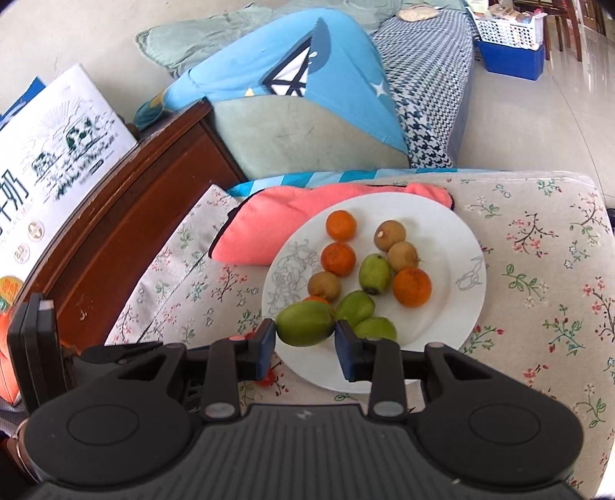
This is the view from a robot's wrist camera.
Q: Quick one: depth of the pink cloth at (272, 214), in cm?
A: 35.1 cm
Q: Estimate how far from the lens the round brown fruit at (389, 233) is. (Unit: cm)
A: 24.3 cm
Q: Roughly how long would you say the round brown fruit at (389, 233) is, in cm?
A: 3.1 cm
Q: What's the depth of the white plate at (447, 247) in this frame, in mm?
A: 232 mm
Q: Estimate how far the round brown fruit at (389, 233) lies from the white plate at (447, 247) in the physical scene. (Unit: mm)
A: 55 mm
